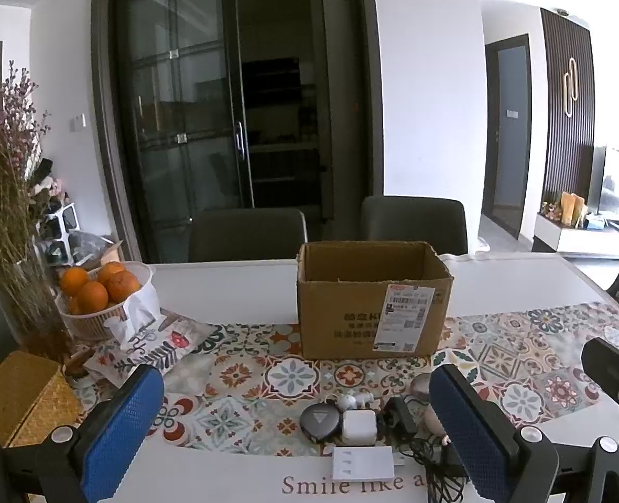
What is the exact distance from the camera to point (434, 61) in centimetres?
135.3

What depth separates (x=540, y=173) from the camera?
7.692 feet

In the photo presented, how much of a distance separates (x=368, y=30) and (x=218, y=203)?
1.262 m

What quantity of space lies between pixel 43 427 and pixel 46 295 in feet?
0.830

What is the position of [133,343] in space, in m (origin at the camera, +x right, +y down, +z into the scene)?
(-0.289, 0.147, 0.456)

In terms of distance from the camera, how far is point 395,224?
1036mm

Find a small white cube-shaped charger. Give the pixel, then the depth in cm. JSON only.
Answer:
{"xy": [359, 427], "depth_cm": 35.9}

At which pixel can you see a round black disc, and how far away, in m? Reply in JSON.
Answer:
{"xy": [320, 423], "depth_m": 0.373}

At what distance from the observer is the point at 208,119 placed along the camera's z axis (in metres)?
1.600

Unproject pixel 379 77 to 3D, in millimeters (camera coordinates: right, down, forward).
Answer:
(347, -860, 1402)

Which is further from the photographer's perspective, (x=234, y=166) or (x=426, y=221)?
(x=234, y=166)

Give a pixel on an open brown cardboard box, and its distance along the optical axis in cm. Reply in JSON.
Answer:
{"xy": [372, 299], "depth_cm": 46.3}

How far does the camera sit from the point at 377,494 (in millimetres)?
291

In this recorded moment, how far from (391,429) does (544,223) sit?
279.4cm

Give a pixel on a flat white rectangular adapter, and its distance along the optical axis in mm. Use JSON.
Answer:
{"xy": [364, 464], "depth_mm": 319}

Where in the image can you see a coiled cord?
(436, 469)

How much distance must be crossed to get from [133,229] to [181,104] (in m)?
0.828

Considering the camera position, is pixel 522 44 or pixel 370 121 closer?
pixel 370 121

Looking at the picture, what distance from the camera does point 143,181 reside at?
1.729 m

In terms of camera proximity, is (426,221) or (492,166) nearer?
(426,221)

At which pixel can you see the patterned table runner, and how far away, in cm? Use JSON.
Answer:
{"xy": [247, 370], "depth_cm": 50.2}

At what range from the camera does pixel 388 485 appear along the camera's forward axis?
0.301 meters

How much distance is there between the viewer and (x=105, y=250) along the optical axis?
1.641 meters
